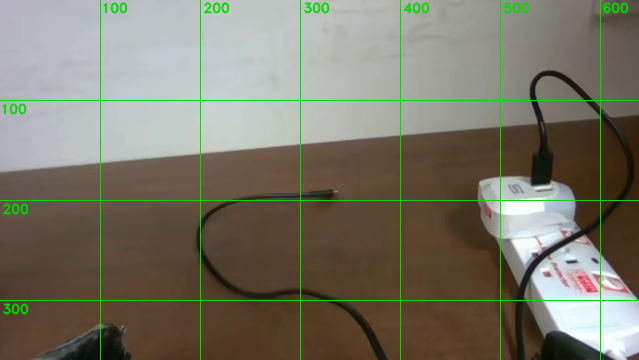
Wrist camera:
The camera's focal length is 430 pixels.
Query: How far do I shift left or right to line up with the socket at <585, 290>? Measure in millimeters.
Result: 170 to the right
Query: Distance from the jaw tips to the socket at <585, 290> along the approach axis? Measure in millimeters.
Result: 168
